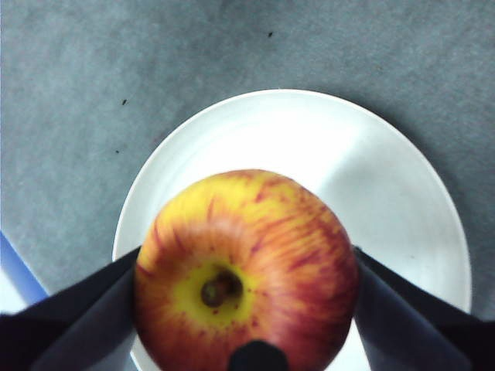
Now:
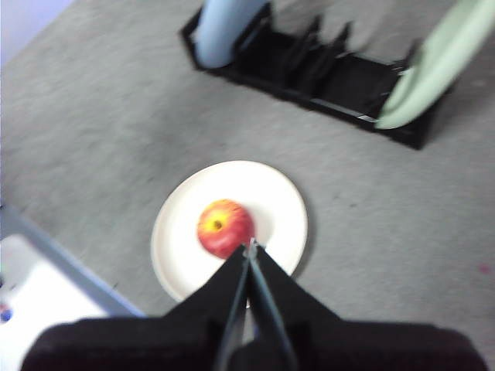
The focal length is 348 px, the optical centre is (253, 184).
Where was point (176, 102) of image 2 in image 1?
out of view
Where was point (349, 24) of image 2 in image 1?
out of view
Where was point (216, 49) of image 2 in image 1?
out of view
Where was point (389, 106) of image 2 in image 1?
out of view
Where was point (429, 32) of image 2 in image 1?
out of view
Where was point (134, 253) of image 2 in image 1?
[93, 251]
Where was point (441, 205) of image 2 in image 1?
out of view
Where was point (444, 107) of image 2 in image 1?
out of view
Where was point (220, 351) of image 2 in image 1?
on the gripper
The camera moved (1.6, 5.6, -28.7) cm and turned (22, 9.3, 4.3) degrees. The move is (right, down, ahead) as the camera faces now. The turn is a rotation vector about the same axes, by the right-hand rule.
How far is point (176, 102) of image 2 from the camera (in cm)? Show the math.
Same point in image 1: out of view, so can't triangulate
Depth ≈ 60.2 cm
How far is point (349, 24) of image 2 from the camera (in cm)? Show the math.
Same point in image 1: out of view, so can't triangulate
Depth ≈ 50.3 cm
